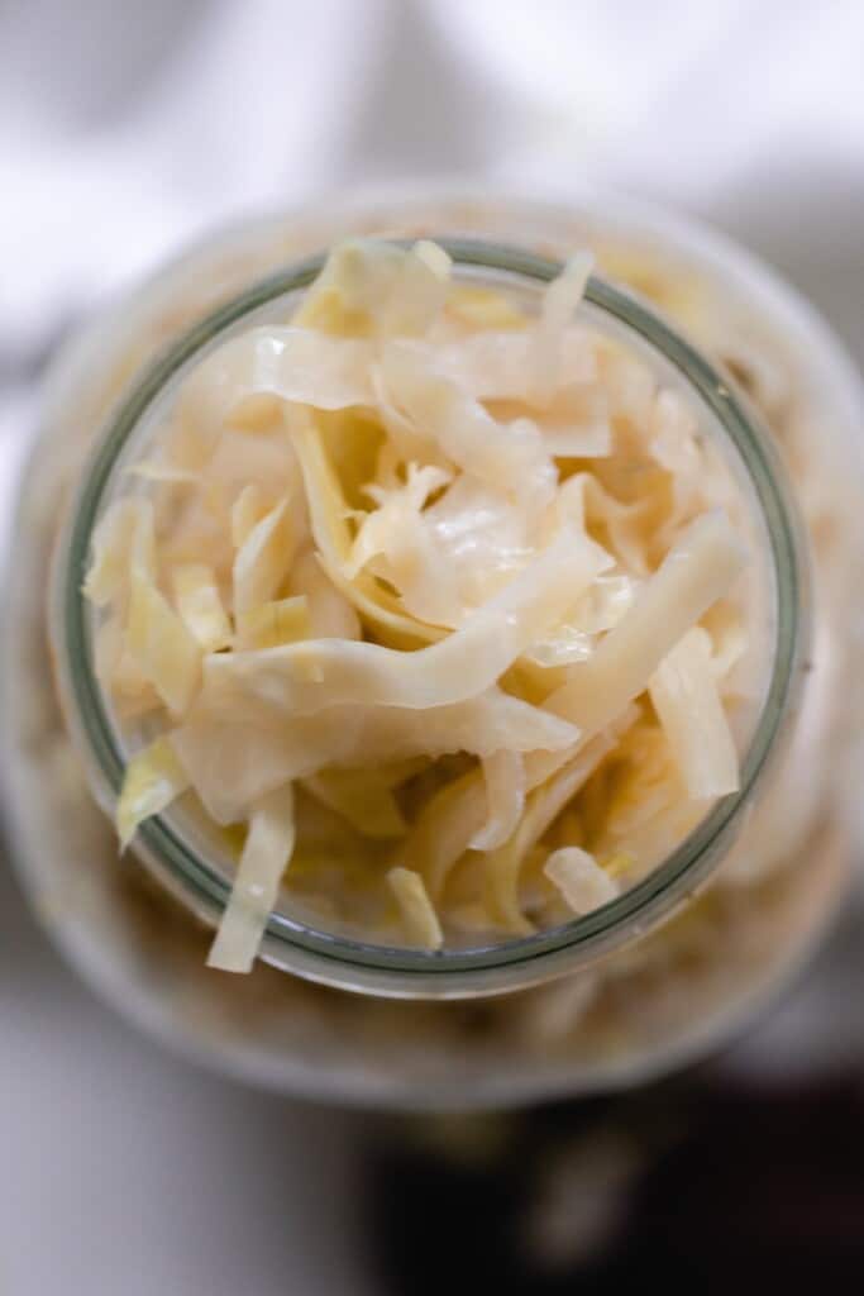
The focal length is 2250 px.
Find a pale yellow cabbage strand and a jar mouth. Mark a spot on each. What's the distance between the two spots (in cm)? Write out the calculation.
Pale yellow cabbage strand: at (421, 667), depth ≈ 24.1 cm
Jar mouth: at (523, 949), depth ≈ 26.0 cm
Offset in the image plane ≈ 3.5 cm
Depth offset = 26.0 − 24.1 = 1.9 cm
Total distance = √(offset in the image plane² + depth offset²) = √(3.5² + 1.9²) = 4.0 cm
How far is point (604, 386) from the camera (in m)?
0.272
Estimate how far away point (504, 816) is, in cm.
24.8
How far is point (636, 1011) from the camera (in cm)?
33.4
